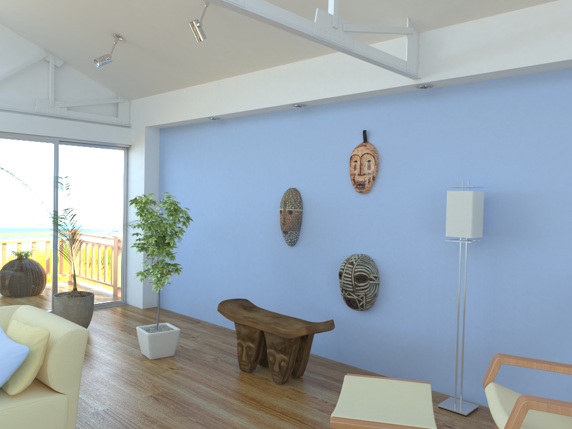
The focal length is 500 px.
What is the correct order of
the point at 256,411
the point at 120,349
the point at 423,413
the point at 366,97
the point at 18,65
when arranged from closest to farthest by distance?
the point at 423,413 → the point at 256,411 → the point at 366,97 → the point at 120,349 → the point at 18,65

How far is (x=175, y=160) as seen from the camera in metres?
5.85

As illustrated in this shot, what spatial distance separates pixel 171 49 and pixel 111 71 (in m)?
1.21

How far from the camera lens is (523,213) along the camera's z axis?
3176 mm

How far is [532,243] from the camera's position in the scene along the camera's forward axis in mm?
3141

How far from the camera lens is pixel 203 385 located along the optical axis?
3.62 metres

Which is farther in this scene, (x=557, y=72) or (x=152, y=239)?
(x=152, y=239)

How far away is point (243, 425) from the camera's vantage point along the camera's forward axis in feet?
9.79

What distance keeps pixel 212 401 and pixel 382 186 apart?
2.02 m

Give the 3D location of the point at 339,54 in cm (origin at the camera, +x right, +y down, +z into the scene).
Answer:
(43, -127, 393)

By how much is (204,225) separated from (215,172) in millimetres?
607

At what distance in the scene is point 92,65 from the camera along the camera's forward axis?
5.48m

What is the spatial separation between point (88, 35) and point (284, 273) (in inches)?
118

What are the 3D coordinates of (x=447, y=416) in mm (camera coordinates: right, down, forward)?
(1036, 1298, 3183)

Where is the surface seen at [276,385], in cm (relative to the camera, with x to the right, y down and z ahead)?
(-7, 126, 364)

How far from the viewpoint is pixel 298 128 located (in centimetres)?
451

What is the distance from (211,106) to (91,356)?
261 centimetres

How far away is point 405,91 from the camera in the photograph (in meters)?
3.72

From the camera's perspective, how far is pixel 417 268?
3.69 m

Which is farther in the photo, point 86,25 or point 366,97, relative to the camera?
point 86,25

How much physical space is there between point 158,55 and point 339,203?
232 cm

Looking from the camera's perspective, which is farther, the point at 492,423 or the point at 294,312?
the point at 294,312

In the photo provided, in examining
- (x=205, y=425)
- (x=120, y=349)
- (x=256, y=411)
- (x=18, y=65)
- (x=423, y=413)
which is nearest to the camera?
(x=423, y=413)
